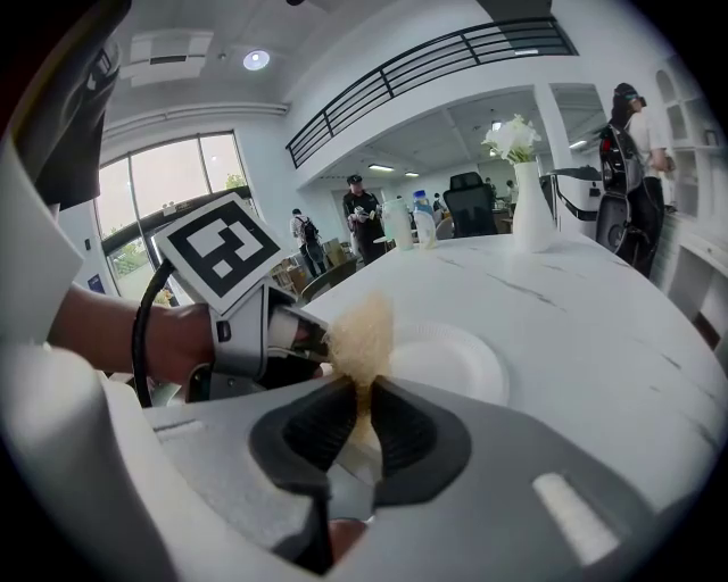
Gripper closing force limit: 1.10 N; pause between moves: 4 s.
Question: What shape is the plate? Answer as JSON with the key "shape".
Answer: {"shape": "round"}

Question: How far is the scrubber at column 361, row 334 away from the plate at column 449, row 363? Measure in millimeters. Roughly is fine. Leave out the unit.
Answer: 107

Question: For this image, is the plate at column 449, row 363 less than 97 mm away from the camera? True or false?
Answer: false

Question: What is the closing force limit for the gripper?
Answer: 1.10 N

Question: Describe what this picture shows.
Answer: A gripper holds a tan, fluffy object over a table in a bright, open room, with another gripper device beside it and several people in the background.

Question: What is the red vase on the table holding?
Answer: The vase is white; it holds white flowers.

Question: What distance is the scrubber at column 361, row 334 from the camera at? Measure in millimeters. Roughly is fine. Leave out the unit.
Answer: 109

